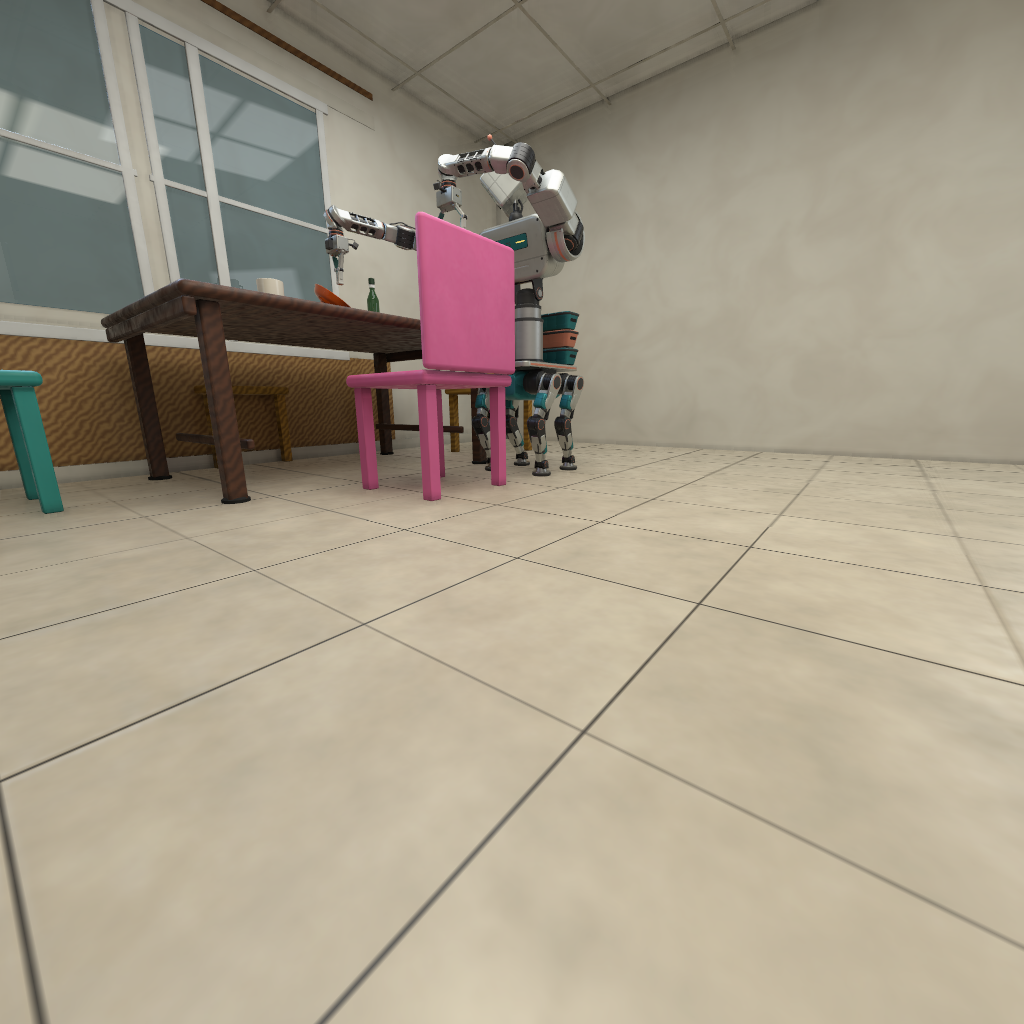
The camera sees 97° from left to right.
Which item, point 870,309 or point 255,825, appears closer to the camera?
point 255,825

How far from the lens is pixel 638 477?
7.326ft

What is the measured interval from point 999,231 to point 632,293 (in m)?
2.07

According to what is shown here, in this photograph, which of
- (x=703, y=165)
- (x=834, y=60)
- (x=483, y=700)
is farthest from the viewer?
(x=703, y=165)

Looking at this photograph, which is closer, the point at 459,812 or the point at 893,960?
the point at 893,960

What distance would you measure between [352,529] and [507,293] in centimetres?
114.3

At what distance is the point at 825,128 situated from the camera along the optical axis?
2768 millimetres

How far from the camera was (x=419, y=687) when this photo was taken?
1.943ft

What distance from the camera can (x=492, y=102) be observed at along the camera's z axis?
140.20 inches

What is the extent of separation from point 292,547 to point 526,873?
1.03 metres

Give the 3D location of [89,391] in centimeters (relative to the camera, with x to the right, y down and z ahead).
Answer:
(-212.2, -60.5, 227.9)

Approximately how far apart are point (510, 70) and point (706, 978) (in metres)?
4.52

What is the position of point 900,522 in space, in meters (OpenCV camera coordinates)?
(1.170, 0.032, 1.367)

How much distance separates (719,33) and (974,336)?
2.47m

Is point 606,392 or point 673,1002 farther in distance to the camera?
point 606,392

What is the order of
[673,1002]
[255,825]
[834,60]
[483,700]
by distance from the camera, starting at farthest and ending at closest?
[834,60]
[483,700]
[255,825]
[673,1002]

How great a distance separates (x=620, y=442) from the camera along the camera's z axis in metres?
3.98

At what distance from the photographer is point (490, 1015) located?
27.4cm

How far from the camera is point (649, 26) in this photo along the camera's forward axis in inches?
112.42

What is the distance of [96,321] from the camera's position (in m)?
2.27

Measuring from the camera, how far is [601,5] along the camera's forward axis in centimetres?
270.1

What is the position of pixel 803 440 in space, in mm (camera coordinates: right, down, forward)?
(2016, -495, 3138)

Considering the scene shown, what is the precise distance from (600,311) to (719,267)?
95.8cm
